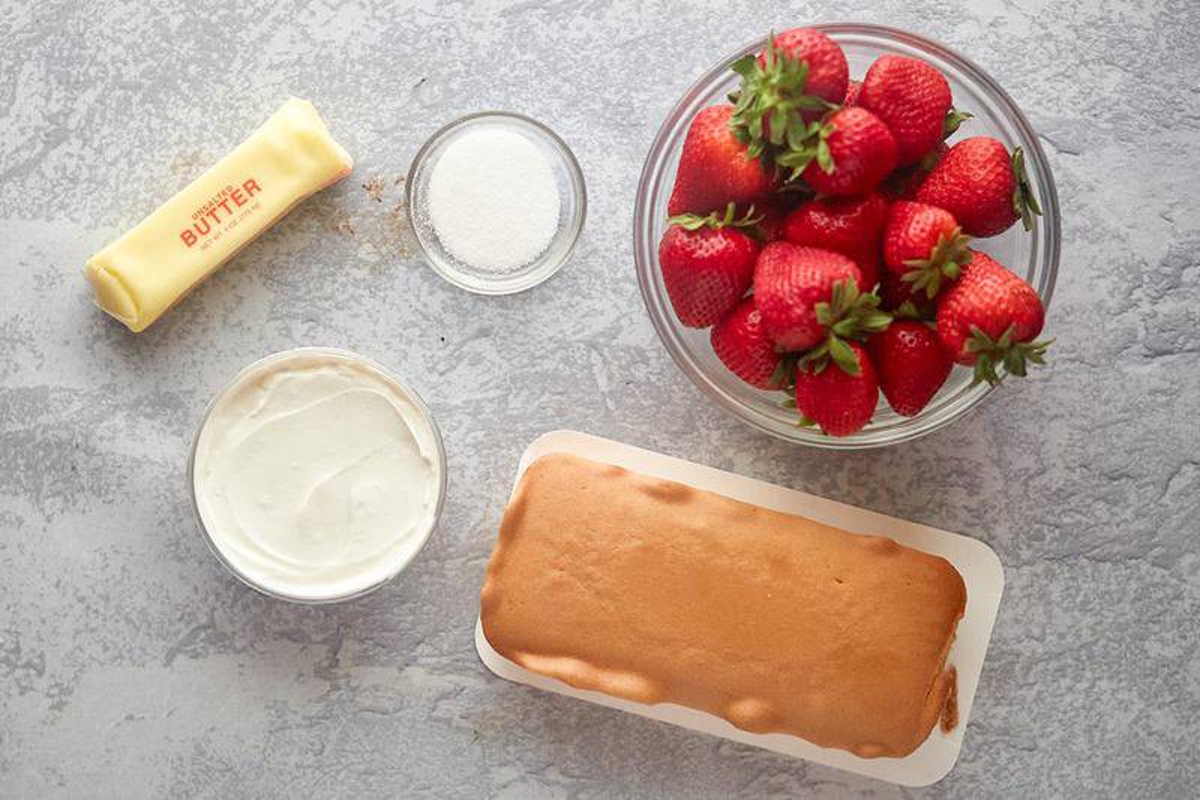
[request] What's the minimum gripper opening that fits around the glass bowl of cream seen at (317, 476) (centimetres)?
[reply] 10.9 cm
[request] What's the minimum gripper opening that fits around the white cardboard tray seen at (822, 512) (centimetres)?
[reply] 11.0 cm
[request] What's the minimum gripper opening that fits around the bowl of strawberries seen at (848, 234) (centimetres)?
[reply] 17.0 cm
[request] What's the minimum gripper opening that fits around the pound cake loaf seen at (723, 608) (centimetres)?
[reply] 8.8 cm
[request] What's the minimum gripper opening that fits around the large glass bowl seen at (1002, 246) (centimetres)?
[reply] 17.5 cm
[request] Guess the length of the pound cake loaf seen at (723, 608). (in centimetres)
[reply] 19.8 cm
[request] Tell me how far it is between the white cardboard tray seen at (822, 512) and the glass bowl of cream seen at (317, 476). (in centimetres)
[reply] 22.0 cm
